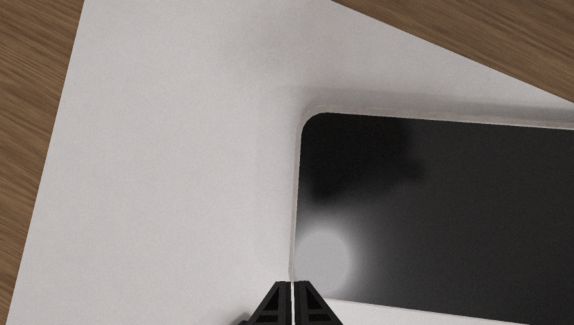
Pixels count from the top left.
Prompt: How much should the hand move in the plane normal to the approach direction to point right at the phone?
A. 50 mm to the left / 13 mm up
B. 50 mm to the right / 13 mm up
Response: B.

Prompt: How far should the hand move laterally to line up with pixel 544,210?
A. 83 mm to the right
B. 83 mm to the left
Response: A.

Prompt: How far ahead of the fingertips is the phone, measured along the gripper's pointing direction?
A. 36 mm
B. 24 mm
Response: A.

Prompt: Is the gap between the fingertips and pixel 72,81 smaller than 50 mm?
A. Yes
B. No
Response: B.

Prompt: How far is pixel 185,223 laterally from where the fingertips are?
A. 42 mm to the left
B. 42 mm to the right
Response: A.

